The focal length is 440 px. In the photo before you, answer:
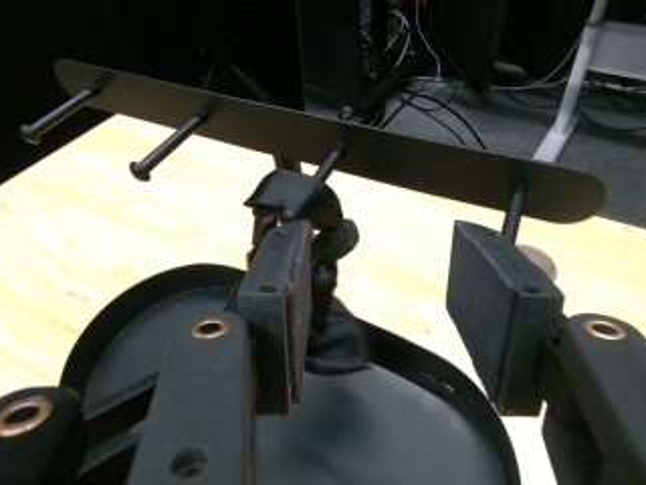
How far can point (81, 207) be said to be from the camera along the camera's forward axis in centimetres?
46.5

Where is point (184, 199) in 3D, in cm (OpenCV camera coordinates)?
(-14.1, -4.4, 45.7)

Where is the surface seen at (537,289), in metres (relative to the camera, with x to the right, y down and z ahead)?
(0.036, 0.008, 0.072)

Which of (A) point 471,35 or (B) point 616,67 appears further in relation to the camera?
(A) point 471,35

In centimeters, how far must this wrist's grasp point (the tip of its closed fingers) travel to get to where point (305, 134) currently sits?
7.9

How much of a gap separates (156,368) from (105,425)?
277mm

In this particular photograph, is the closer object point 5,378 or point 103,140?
point 5,378

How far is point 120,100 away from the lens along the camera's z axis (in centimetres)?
21.2

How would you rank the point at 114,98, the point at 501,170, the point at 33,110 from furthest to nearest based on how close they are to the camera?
the point at 33,110 → the point at 114,98 → the point at 501,170

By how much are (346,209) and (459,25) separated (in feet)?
4.56

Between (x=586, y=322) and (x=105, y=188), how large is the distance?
1.651 feet

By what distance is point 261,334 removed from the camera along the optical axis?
75 mm

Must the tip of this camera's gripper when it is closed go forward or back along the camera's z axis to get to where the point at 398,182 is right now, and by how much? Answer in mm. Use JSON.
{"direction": "forward", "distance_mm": 56}

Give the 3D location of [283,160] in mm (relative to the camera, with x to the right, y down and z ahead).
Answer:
(-17, -36, 194)

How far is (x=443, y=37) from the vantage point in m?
1.67

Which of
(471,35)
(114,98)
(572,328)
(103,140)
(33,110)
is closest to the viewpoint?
(572,328)

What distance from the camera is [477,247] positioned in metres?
0.09

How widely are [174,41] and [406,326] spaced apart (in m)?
1.33

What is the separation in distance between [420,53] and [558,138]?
25.46 inches

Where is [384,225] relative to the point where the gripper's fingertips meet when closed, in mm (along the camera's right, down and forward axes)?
(41, -22, 282)

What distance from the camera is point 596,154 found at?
1418mm

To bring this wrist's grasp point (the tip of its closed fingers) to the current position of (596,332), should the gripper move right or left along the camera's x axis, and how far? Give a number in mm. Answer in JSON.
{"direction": "right", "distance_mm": 28}

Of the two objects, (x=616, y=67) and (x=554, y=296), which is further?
(x=616, y=67)

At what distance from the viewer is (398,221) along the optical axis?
15.58 inches

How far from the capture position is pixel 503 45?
5.748ft

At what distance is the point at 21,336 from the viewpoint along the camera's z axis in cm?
35.8

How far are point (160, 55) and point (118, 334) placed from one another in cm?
120.2
